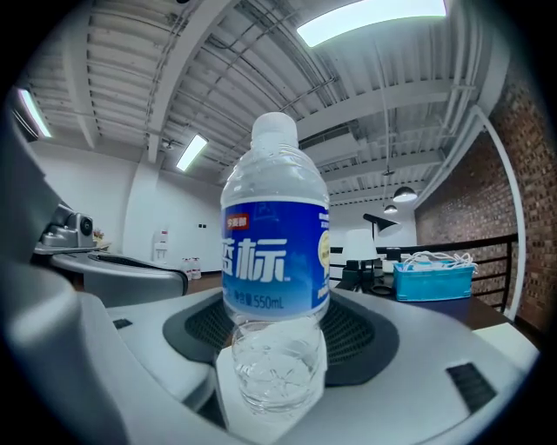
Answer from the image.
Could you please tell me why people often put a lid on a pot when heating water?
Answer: A lid keeps heat and steam in, so the water boils faster.
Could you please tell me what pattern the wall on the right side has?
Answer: It has a brownish brick pattern.
Calculate the distance from the bottle at column 274, row 287 to the surface at column 223, row 172.
Answer: Roughly 3.63 meters.
Can you estimate how far the surface at column 185, row 154 is from the surface at column 345, row 117?
Answer: Roughly 2.43 meters.
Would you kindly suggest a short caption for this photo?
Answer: A blue-labelled plastic bottle seen up close in a bright industrial-style room.
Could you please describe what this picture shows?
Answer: A clear plastic bottle with a blue label stands in the foreground of a wide-angle indoor view, with a blue bin, a dark railing, a brick wall and a white beamed ceiling with bright lights behind it.
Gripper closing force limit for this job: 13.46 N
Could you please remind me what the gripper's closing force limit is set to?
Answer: The gripper's closing force limit is 13.46 N.
How far back from the lens is the surface at column 195, row 200?
Answer: Roughly 2.92 meters.
Does the bottle at column 274, row 287 or the surface at column 223, row 172 sit farther from the camera?
Answer: The surface at column 223, row 172.
